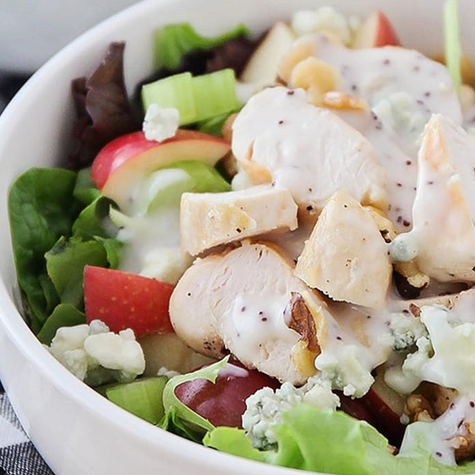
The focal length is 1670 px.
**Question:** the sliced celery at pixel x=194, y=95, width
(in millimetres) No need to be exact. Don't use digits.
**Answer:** Thirteen millimetres.

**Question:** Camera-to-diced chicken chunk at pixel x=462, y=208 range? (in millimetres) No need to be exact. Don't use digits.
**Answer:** Three hundred eighty-one millimetres.

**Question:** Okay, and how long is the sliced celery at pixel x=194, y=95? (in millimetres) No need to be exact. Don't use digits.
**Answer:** Twenty-five millimetres.

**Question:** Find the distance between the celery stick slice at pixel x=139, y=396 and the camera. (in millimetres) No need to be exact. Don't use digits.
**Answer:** Three hundred eighty-one millimetres.

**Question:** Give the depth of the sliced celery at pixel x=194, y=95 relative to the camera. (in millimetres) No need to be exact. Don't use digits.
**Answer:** Four hundred forty-seven millimetres.

